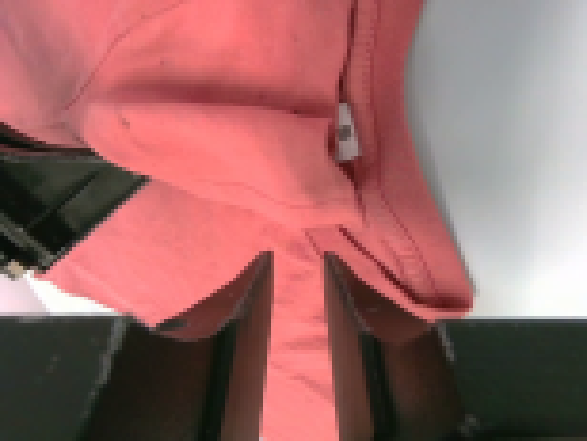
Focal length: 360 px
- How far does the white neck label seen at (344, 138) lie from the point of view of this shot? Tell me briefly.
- Approximately 15.1cm.
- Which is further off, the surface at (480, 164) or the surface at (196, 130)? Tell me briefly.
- The farther one is the surface at (196, 130).
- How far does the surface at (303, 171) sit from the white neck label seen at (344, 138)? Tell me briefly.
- Approximately 2.3cm.
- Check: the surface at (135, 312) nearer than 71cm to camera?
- yes
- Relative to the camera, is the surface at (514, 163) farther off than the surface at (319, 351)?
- no
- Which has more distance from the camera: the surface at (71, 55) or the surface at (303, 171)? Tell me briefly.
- The more distant is the surface at (71, 55).
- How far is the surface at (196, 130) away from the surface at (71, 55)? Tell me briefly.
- Roughly 15.1cm in a straight line.
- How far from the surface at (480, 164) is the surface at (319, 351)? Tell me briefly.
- Looks like 17.4cm.
